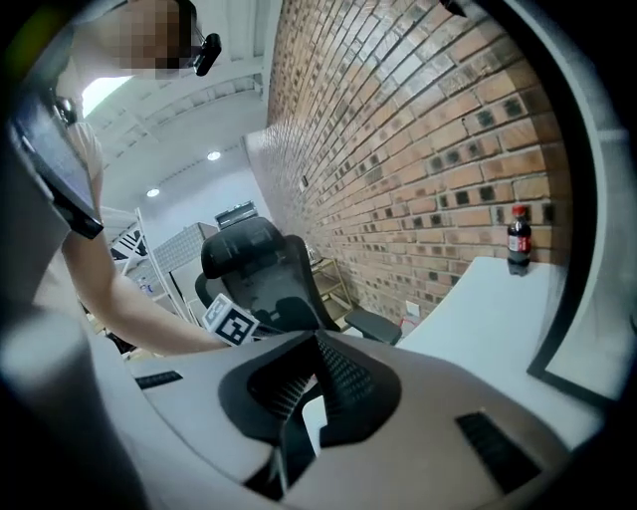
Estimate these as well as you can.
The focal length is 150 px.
which nearer point (x=354, y=241) or point (x=194, y=147) ... Point (x=354, y=241)
depth to the black office chair located at (x=259, y=265) ... 61 centimetres
